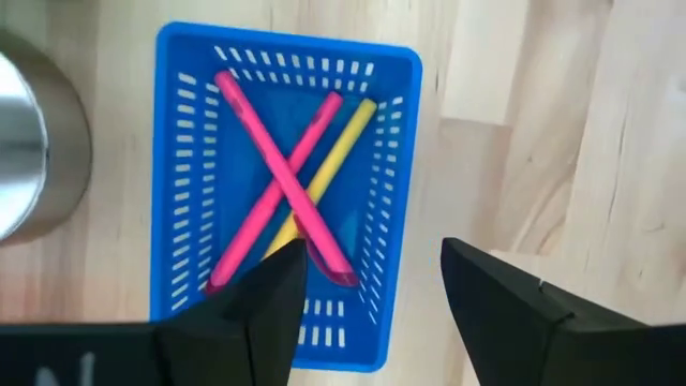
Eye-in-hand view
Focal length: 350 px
Operator: What's the depth to the blue slotted plastic tray at <190, 128>? Give it in cm. Digits only.
Robot: 16.9
Operator: Must the jaws be moved left so they line up with the blue slotted plastic tray at <190, 128>? (yes/no)
Robot: Yes.
Operator: Identify whether the end effector should move up or down in the wrist image to point at the blue slotted plastic tray at <190, 128>.
Robot: up
